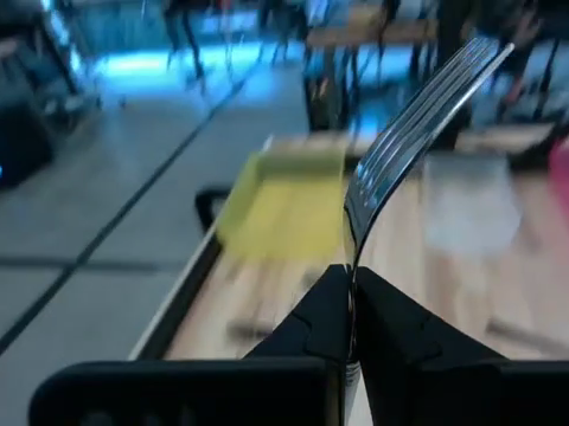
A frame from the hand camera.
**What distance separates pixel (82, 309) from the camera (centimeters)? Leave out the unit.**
177.6

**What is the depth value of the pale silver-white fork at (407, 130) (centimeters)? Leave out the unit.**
9.2

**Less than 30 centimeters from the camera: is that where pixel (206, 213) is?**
no

